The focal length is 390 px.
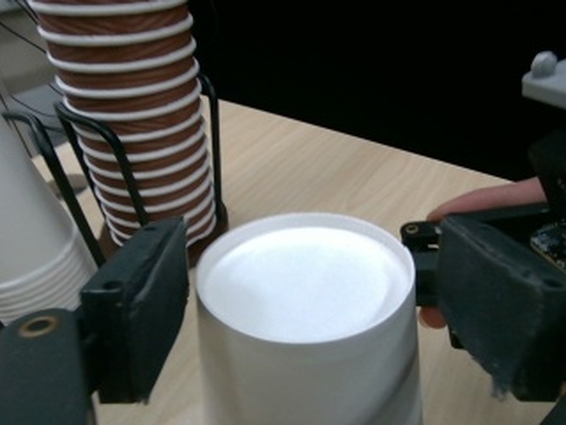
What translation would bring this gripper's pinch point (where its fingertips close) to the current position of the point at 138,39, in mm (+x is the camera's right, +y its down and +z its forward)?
(-86, -99, 90)

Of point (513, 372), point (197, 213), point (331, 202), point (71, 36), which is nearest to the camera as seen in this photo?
point (513, 372)

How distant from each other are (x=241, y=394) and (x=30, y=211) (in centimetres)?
19.0

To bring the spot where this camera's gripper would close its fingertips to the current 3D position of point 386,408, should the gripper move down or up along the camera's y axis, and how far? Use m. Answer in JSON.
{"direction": "down", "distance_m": 0.036}

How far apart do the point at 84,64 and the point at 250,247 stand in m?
0.177

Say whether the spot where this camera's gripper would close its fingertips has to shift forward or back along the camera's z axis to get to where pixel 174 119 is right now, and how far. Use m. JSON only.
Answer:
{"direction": "forward", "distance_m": 0.128}

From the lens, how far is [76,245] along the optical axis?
0.811 ft

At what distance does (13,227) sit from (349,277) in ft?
0.665

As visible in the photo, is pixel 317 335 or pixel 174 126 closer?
pixel 317 335

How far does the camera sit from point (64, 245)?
237 millimetres

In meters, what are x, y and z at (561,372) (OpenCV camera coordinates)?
(0.048, 0.028, 0.066)

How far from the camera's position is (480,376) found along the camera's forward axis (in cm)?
23.1

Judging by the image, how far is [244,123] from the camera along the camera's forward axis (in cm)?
49.2

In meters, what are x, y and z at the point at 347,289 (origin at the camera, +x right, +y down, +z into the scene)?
(0.014, 0.016, 0.081)

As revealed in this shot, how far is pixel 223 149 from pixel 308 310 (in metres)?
0.383

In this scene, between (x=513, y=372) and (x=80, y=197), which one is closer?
(x=513, y=372)

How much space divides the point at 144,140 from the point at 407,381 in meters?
0.206

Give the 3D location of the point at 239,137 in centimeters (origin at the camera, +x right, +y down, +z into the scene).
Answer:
(-5.3, -9.1, 46.5)

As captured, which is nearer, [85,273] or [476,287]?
[476,287]

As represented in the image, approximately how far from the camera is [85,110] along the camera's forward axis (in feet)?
0.741

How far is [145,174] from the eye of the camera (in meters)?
0.249

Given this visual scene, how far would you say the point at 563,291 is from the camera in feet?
0.205

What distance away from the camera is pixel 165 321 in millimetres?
81

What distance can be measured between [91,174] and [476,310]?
0.269m

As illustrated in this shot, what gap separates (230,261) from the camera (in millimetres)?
89

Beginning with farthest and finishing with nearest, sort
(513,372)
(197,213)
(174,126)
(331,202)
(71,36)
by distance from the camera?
(331,202) → (197,213) → (174,126) → (71,36) → (513,372)

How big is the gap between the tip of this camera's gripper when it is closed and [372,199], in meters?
0.265
